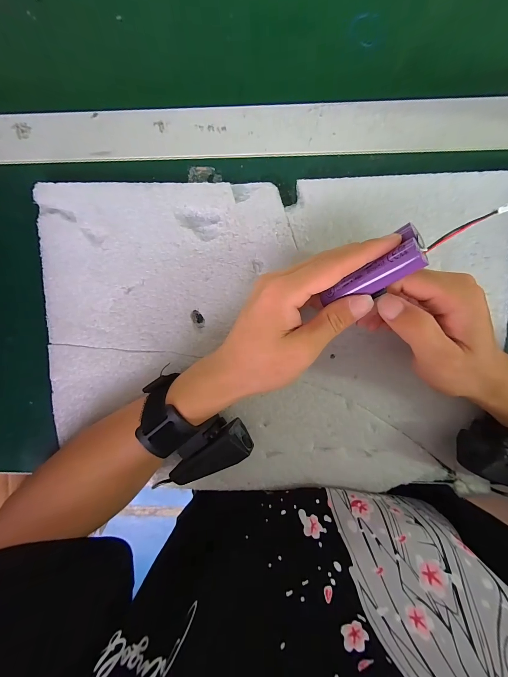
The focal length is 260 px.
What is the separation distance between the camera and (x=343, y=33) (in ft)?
1.894

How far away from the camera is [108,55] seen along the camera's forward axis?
0.528 m

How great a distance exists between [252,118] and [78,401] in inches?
11.78

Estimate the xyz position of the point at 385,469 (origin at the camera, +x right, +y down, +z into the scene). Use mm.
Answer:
(122, 121, 245)

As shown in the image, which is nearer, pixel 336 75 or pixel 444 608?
pixel 444 608

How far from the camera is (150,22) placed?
548 millimetres

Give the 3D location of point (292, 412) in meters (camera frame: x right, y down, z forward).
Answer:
(0.036, 0.067, 0.244)

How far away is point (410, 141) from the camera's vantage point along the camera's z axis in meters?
0.217

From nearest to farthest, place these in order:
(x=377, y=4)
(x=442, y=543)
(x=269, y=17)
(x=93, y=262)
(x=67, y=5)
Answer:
1. (x=442, y=543)
2. (x=93, y=262)
3. (x=67, y=5)
4. (x=377, y=4)
5. (x=269, y=17)

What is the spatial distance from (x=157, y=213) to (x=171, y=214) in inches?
0.47

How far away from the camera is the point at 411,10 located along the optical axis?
1.658 ft

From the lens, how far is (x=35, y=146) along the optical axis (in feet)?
0.771

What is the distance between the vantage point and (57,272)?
0.238 meters

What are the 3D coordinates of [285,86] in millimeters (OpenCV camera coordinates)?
(82, -656, 668)

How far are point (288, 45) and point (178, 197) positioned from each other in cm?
72.4

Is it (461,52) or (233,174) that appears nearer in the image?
(233,174)

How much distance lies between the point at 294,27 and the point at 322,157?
679 millimetres

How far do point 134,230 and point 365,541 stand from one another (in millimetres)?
320

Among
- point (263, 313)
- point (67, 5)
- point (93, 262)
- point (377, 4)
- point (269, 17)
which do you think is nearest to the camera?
point (263, 313)

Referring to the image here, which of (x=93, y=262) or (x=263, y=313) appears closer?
(x=263, y=313)

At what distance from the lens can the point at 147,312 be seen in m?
0.239

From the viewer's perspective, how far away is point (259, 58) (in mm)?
638

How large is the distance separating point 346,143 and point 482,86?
0.531 metres
